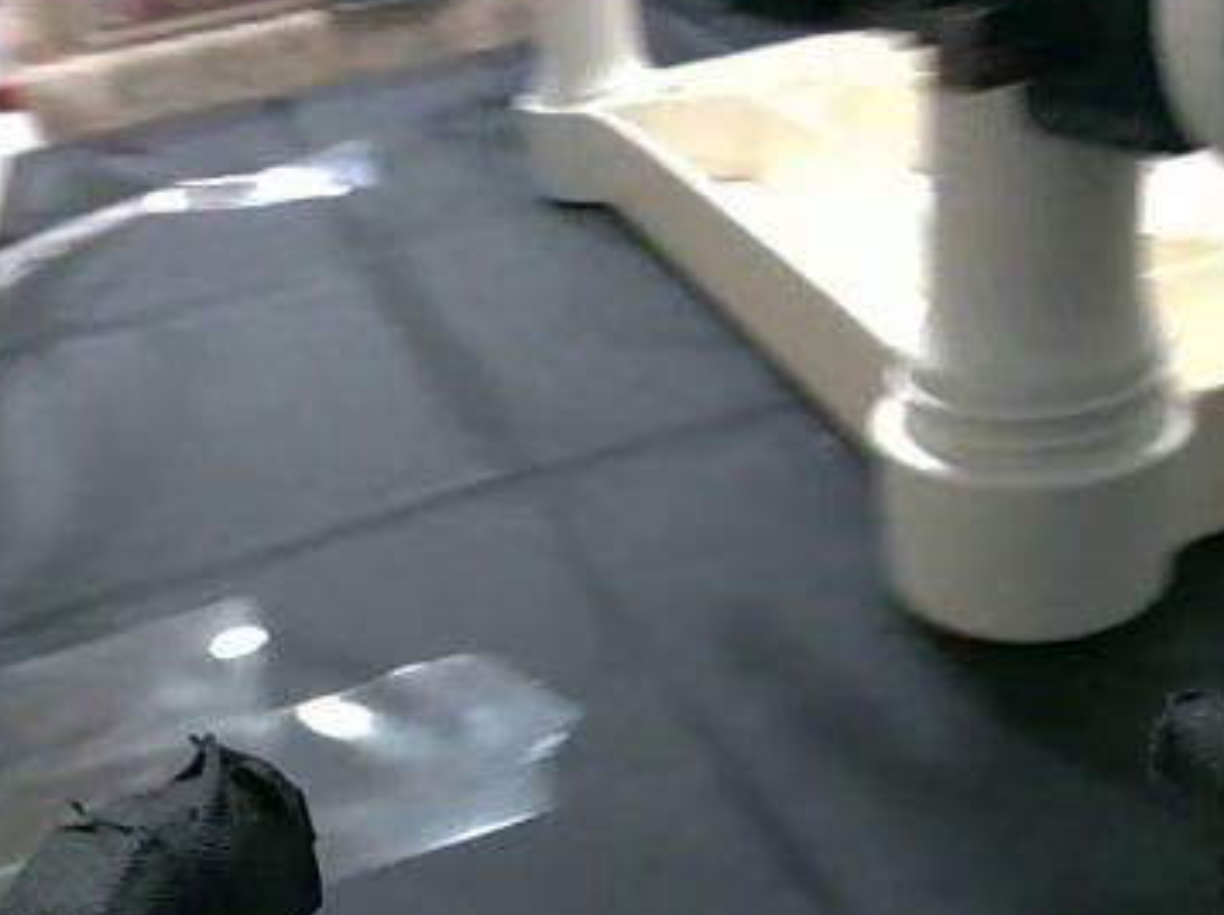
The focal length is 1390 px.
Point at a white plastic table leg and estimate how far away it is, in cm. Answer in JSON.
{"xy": [1033, 430], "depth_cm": 24.5}
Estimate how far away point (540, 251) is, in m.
0.494
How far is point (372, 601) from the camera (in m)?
0.321
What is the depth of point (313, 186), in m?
0.605
